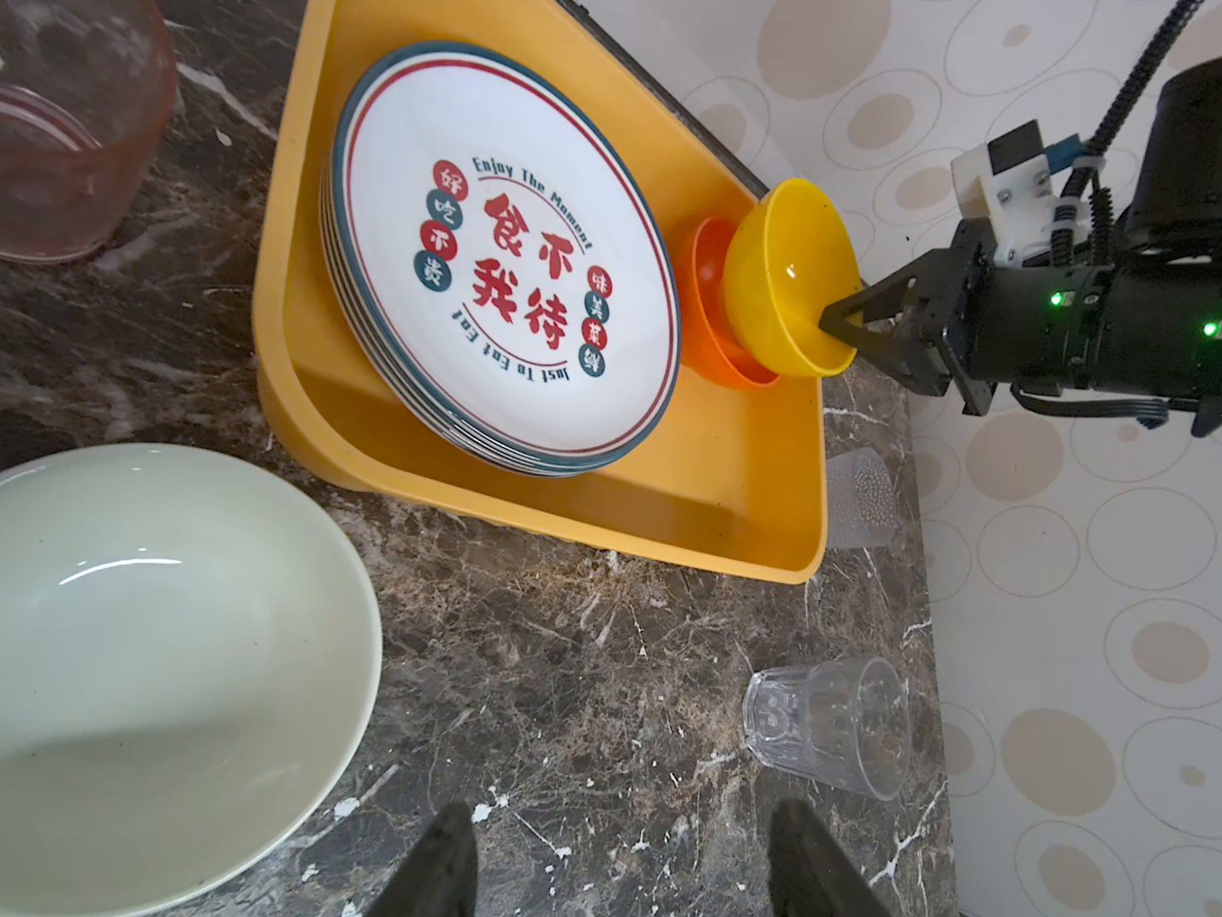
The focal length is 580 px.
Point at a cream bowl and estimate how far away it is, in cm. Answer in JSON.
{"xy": [84, 673], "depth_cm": 18.6}
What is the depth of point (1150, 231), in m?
0.259
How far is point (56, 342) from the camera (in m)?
0.198
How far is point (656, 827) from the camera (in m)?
0.349
